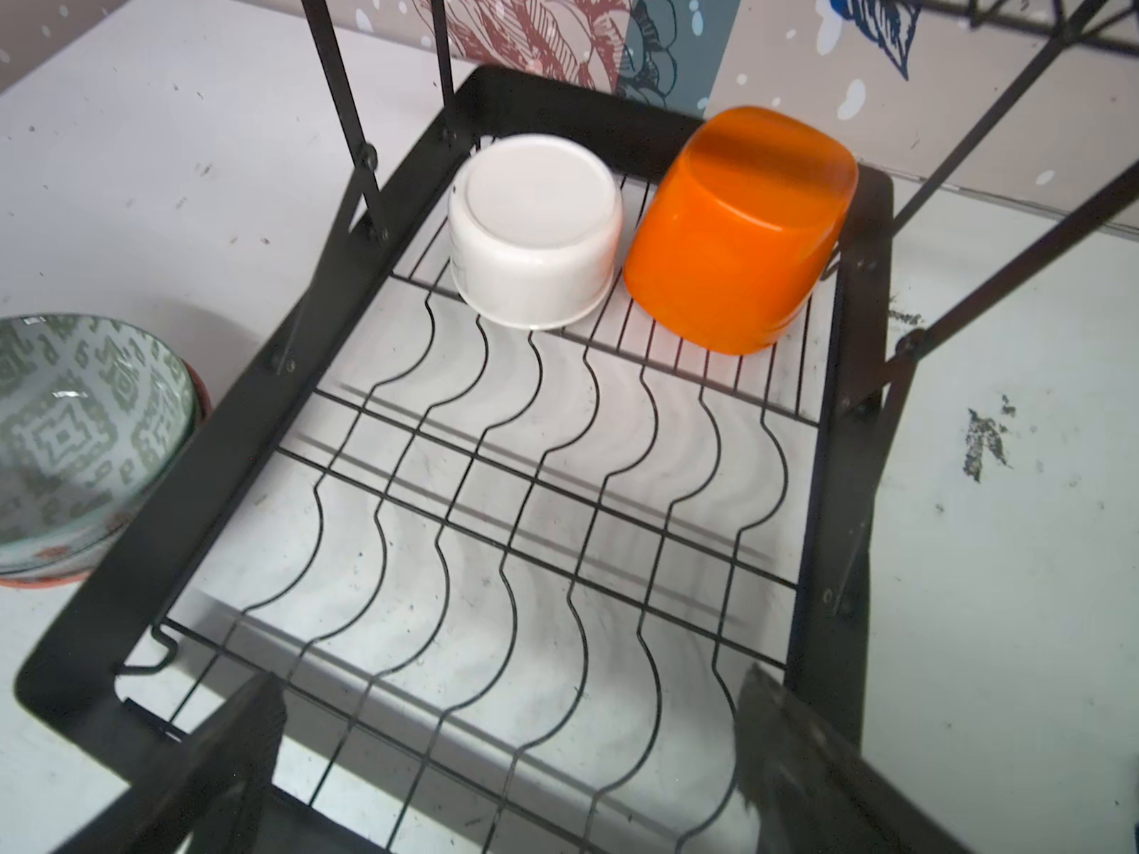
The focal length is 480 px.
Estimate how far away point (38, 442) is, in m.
0.238
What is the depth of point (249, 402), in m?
0.236
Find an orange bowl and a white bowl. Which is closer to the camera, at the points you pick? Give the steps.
Orange bowl: pixel (733, 244), depth ≈ 24.2 cm
White bowl: pixel (534, 191), depth ≈ 27.4 cm
Comparison: 24.2 < 27.4
Answer: orange bowl
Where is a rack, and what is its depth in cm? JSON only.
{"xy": [500, 538], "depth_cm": 25.3}
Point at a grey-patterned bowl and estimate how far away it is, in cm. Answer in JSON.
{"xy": [2, 443], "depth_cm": 23.3}
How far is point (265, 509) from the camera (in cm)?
26.5
